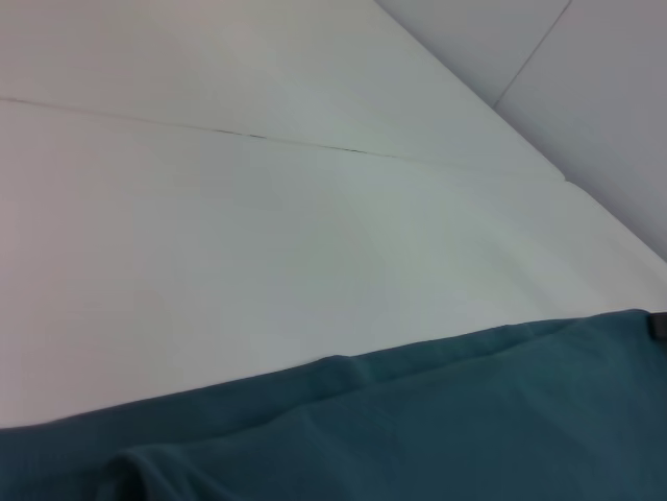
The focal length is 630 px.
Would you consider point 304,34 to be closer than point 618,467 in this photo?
No

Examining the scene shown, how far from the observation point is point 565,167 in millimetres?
942

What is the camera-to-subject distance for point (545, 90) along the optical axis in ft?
3.151

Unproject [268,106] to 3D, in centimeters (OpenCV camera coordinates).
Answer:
(-5.0, -12.8, 54.9)

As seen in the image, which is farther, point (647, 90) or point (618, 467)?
point (647, 90)

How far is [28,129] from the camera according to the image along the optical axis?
35.4 centimetres

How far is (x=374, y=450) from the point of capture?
28.9 centimetres

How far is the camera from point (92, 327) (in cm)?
27.1

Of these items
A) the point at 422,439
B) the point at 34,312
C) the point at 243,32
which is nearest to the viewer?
the point at 34,312

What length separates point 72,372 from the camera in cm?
25.0

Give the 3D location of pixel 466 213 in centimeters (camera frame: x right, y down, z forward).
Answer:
(13.2, -3.9, 59.8)

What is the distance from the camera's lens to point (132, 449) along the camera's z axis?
223 millimetres

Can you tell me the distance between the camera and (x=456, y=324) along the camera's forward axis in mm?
429

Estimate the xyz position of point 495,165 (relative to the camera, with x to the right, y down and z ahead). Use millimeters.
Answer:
(204, -108, 770)

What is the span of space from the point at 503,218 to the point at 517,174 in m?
0.169

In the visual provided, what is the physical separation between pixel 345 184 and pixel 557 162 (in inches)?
21.80

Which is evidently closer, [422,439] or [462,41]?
[422,439]

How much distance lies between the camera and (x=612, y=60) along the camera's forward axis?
0.893 meters

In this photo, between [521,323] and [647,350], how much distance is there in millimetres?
130

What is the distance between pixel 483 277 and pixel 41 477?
37.6 cm

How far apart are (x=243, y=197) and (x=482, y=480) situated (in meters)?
0.221

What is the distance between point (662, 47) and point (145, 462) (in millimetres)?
878

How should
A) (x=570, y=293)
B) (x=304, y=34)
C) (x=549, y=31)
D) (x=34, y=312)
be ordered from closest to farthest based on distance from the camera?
1. (x=34, y=312)
2. (x=570, y=293)
3. (x=304, y=34)
4. (x=549, y=31)
